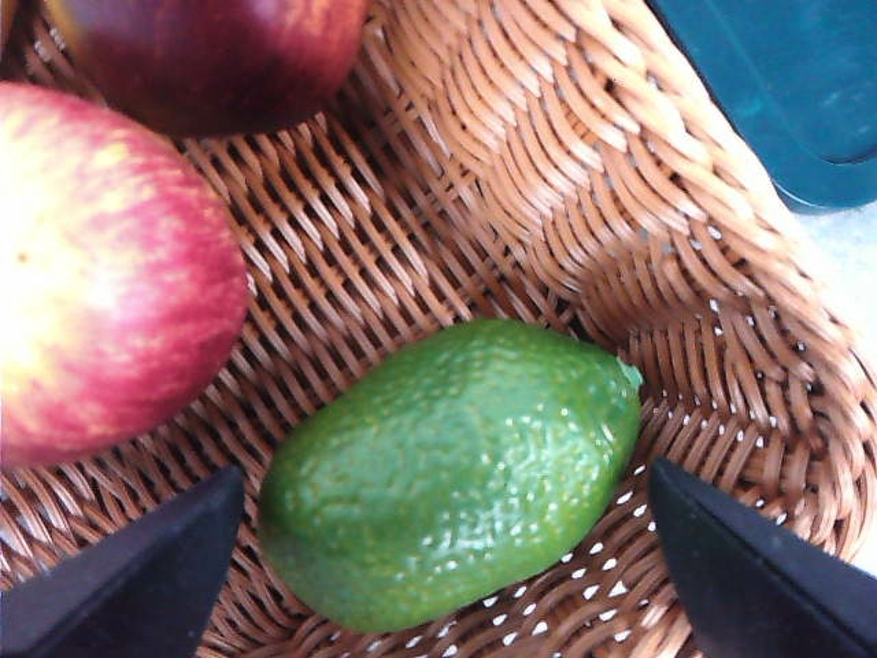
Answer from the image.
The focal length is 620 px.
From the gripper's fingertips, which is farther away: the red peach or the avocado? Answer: red peach
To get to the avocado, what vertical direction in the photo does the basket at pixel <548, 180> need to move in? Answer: down
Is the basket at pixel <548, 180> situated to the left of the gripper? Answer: no
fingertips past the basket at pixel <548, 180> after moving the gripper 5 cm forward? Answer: yes
